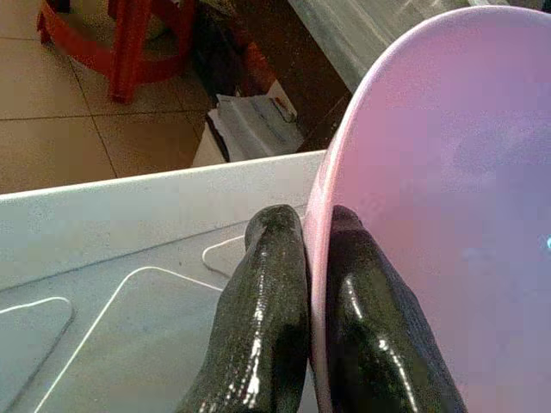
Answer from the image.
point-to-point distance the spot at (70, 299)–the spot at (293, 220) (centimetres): 6.8
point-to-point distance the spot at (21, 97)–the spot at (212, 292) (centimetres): 103.3
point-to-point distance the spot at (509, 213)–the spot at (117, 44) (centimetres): 98.6
